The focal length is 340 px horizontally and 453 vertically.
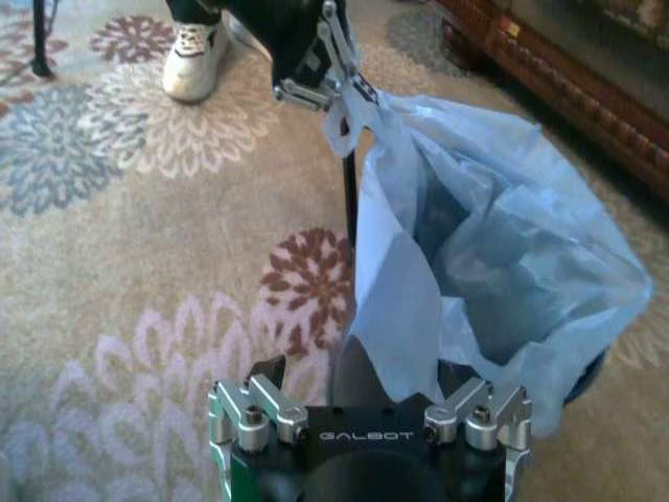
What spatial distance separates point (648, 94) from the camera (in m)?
0.66

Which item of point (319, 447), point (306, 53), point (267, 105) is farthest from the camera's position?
point (267, 105)

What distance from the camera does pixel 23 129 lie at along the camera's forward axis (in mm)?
684

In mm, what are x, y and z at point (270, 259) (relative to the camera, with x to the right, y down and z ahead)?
(-118, 0, 592)

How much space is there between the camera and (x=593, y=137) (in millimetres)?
752

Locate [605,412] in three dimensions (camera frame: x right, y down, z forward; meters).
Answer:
(0.408, 0.174, 0.515)

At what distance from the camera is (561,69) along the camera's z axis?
30.33 inches

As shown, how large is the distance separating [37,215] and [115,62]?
41.7 centimetres

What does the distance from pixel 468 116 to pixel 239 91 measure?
0.66 metres

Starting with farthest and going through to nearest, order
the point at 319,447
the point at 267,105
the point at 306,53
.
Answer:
1. the point at 267,105
2. the point at 306,53
3. the point at 319,447

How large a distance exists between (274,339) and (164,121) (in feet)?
1.60

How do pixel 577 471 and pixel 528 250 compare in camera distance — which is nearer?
pixel 528 250

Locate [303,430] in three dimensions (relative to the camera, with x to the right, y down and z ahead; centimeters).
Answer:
(-1.2, 4.5, 12.1)

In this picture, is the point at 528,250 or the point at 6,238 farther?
the point at 6,238

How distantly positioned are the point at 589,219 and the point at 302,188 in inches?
19.76

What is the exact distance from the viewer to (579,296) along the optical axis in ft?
0.90

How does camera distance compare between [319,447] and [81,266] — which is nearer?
[319,447]

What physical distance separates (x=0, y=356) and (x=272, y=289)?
0.36 meters

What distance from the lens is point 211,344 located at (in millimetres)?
498

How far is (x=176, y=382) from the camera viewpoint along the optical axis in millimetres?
465

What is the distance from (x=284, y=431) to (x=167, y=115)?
79.3cm

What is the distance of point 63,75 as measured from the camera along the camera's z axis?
793 mm

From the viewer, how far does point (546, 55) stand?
31.19 inches
